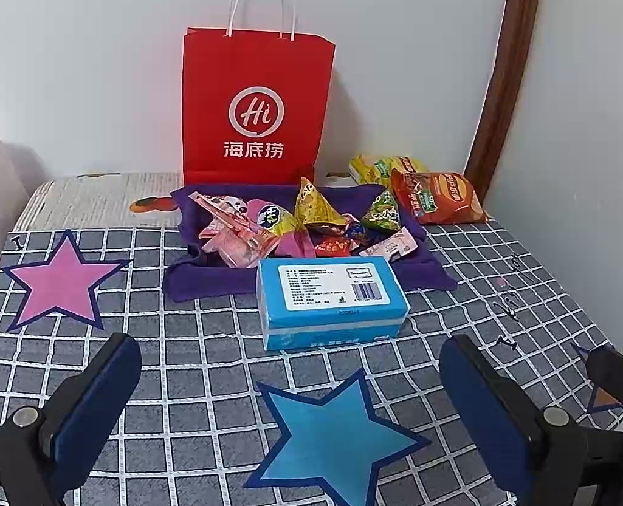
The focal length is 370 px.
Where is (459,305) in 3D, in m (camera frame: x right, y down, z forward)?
(0.208, 0.075, 0.493)

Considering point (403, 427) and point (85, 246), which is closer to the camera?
point (403, 427)

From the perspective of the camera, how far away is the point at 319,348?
40.1cm

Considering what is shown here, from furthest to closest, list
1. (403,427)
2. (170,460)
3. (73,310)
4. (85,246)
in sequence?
(85,246), (73,310), (403,427), (170,460)

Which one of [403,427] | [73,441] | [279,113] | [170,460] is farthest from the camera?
[279,113]

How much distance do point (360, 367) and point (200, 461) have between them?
195 millimetres

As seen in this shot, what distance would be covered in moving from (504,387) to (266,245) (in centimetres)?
39.8

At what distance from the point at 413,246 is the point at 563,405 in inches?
12.12

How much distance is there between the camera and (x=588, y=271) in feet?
2.03

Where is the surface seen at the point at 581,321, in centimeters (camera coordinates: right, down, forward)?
(44.6, 11.8, 49.2)

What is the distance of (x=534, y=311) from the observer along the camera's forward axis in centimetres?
49.7

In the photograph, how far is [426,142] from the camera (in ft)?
2.68

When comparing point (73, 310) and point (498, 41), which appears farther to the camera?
point (498, 41)

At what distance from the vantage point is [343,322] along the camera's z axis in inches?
15.30

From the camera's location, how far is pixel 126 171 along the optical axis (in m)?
0.64

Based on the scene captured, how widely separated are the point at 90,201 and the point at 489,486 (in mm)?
682

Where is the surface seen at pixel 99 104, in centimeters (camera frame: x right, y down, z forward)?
(-37.3, -26.1, 54.6)

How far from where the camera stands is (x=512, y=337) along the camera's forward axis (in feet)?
1.48

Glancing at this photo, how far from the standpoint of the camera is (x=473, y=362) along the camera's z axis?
3.75 inches

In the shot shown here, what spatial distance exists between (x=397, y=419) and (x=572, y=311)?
39.8cm

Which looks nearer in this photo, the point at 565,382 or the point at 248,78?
the point at 565,382

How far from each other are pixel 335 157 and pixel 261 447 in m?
0.61

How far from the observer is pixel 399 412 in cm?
34.7
